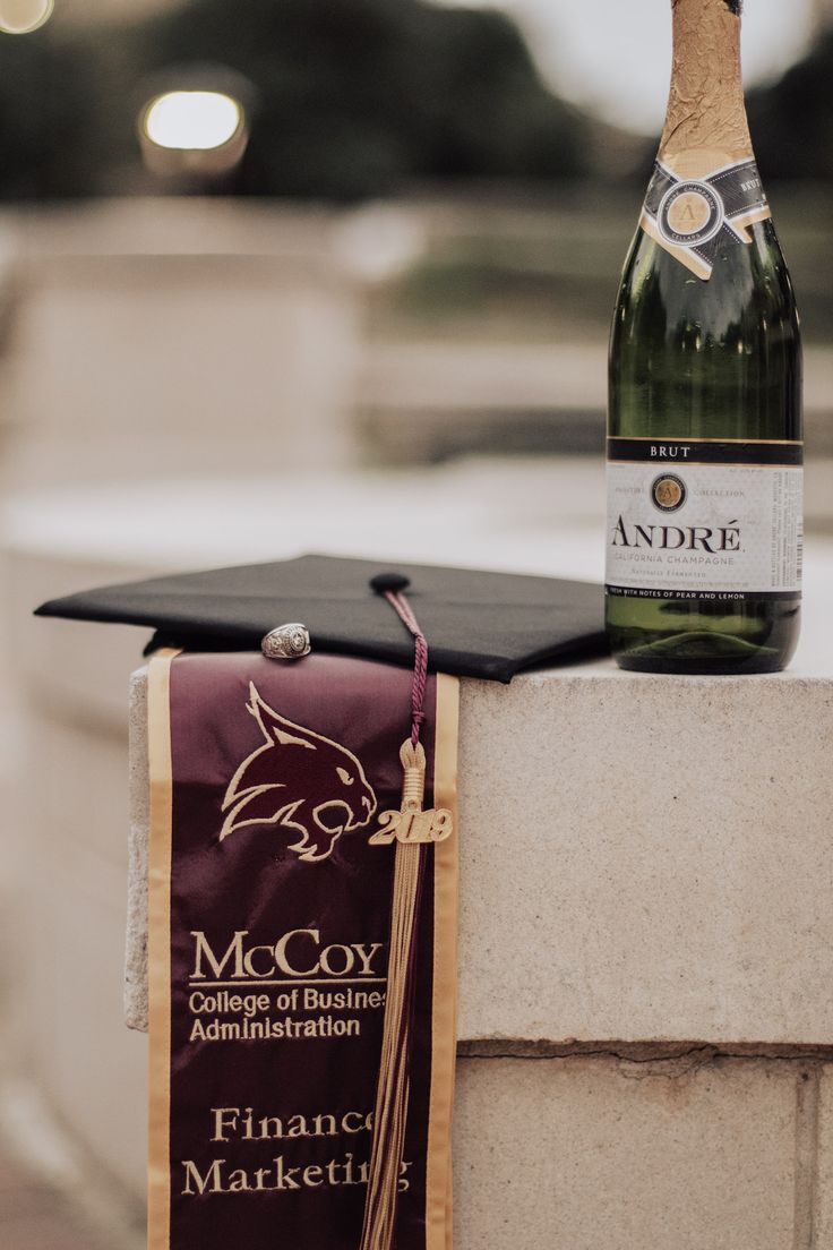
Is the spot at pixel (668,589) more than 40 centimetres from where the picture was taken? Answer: yes
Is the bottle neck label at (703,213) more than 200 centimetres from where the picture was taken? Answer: no
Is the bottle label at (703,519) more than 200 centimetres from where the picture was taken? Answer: no
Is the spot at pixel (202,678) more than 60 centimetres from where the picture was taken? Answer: yes
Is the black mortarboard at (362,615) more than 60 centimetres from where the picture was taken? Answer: yes
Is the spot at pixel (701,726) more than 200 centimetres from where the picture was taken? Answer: no
